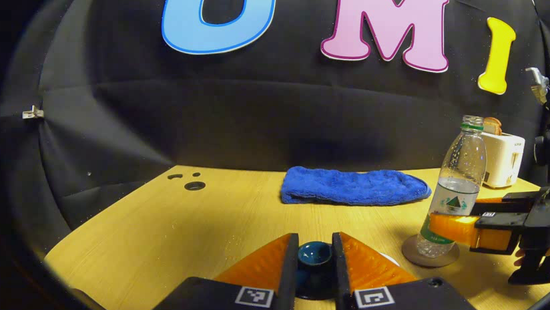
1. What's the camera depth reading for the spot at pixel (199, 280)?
It's about 3.0 inches away.
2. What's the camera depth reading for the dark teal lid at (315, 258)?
It's about 4.7 inches away.
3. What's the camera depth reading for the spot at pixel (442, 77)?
It's about 15.9 inches away.
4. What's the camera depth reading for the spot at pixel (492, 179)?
It's about 14.0 inches away.
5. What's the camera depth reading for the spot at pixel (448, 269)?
It's about 7.1 inches away.
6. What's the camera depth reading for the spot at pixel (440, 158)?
It's about 21.2 inches away.
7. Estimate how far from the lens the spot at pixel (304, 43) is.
It's about 16.2 inches away.
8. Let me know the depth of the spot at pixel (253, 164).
Roughly 23.9 inches.
